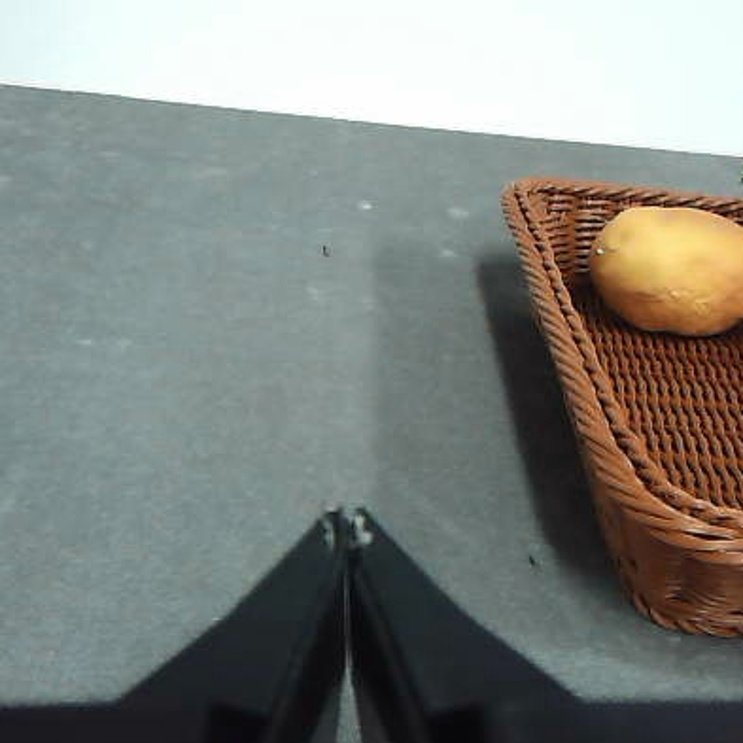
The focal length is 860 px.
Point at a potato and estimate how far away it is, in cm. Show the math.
Pixel: (675, 269)
Opposite edges: (676, 334), (685, 208)
Span in pixels = √((685 − 676)² + (334 − 208)²) = 126 px
Actual span ≈ 6.2 cm
Depth = focal length × actual span ÷ span in pixels = 860 × 6.2 ÷ 126 = 42.3 cm
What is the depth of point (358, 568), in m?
0.109
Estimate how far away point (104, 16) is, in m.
0.687
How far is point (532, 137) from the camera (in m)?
0.750
